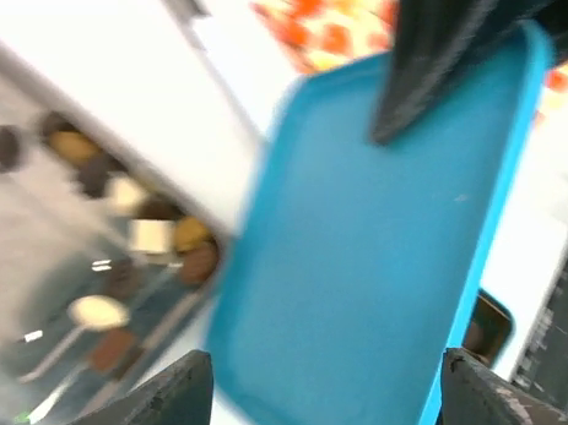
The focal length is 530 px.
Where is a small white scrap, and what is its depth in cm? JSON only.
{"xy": [149, 230], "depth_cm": 43.4}
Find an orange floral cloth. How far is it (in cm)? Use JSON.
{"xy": [333, 28], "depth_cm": 52.3}
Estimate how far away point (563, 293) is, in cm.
52.1
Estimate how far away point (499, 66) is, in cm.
19.0
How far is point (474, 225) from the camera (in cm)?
17.5
